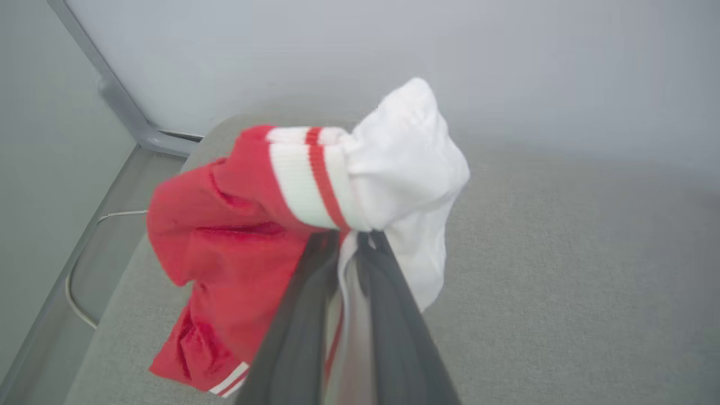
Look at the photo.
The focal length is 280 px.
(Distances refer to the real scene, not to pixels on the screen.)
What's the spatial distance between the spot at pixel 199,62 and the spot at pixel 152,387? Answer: 54.8 centimetres.
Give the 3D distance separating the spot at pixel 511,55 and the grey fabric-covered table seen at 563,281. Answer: 35.4 centimetres.
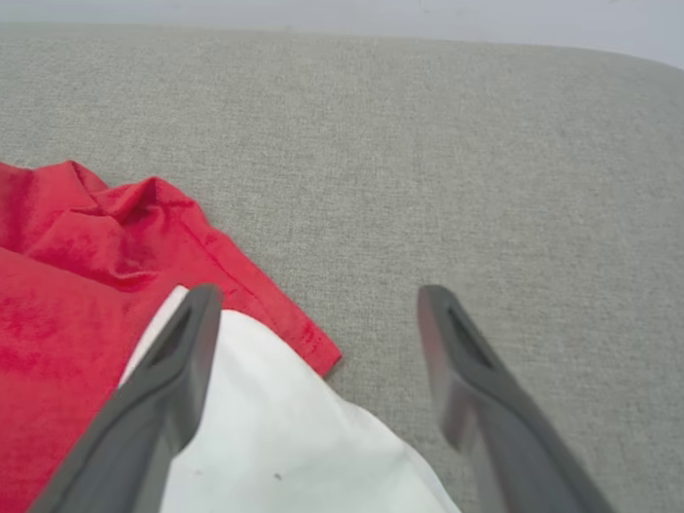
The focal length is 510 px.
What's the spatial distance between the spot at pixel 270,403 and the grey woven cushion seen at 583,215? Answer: 20.2 centimetres.
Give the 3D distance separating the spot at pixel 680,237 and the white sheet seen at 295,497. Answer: 24.2 centimetres.
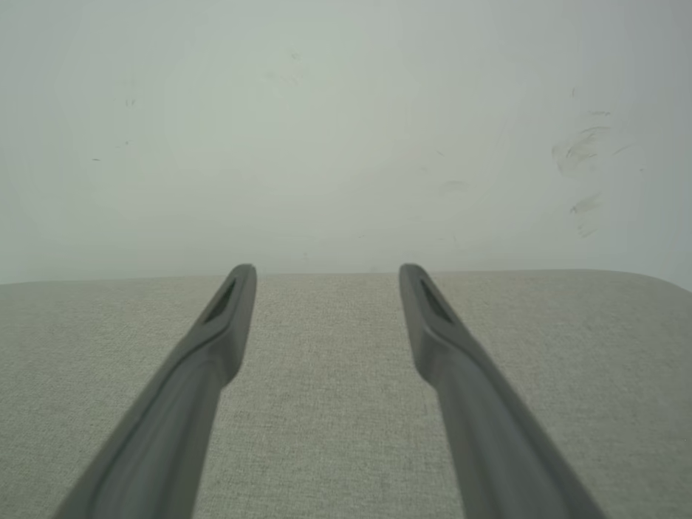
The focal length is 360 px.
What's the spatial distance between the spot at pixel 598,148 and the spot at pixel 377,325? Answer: 49.2 centimetres.
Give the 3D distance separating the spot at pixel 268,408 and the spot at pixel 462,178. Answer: 49.4 centimetres.
